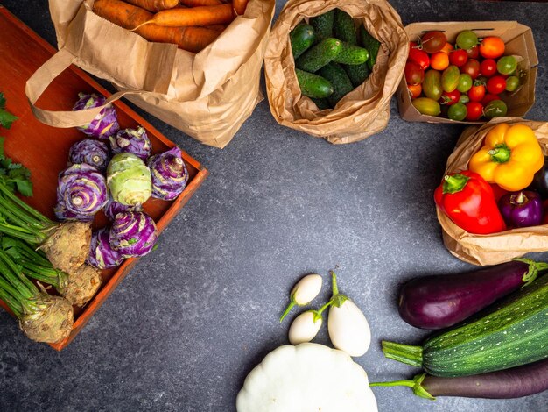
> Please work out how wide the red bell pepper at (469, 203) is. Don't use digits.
seven centimetres
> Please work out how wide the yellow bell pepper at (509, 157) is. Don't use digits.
nine centimetres
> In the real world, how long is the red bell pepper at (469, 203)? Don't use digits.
ten centimetres
